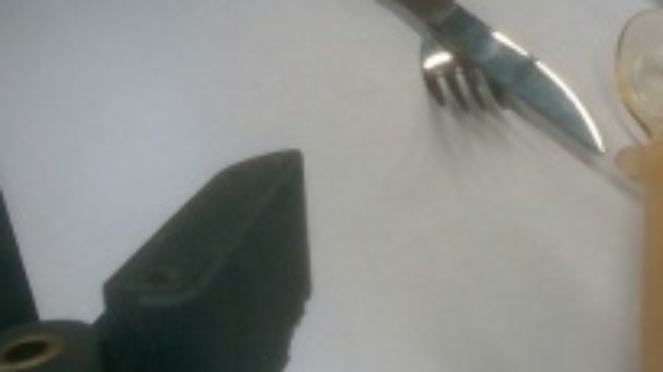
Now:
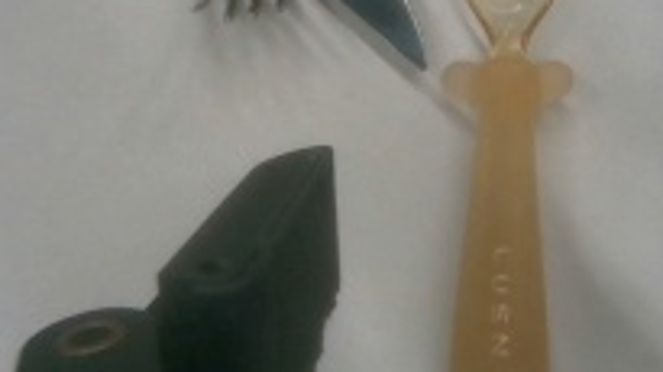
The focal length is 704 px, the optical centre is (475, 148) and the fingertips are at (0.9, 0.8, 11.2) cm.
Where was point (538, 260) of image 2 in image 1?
out of view
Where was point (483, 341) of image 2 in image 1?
out of view
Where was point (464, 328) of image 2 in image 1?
[650, 317]
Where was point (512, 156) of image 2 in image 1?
out of view
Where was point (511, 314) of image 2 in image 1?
out of view
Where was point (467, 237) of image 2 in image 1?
[644, 265]
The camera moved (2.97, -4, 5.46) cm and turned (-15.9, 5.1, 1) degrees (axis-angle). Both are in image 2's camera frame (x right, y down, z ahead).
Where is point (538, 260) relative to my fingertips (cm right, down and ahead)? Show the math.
Match in image 1: out of view, so can't triangulate
Depth by eye ~ 12.9 cm
Right of the camera = (x - centre x) * depth / focal length = (538 - 475) * 12.9 / 704 = 1.2 cm
Down from the camera = (y - centre y) * depth / focal length = (260 - 148) * 12.9 / 704 = 2.1 cm
From the fingertips = (right, down, depth) - fingertips = (1.2, 2.1, 12.9) - (0.9, 0.8, 11.2) = (0.3, 1.3, 1.7) cm
Between the fingers? maybe
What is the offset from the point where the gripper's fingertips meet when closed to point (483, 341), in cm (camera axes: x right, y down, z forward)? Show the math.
Match in image 1: out of view, so can't triangulate
Depth by eye ~ 12.3 cm
Right of the camera = (x - centre x) * depth / focal length = (483 - 475) * 12.3 / 704 = 0.1 cm
Down from the camera = (y - centre y) * depth / focal length = (341 - 148) * 12.3 / 704 = 3.4 cm
From the fingertips = (right, down, depth) - fingertips = (0.1, 3.4, 12.3) - (0.9, 0.8, 11.2) = (-0.8, 2.6, 1.1) cm
Between the fingers? no
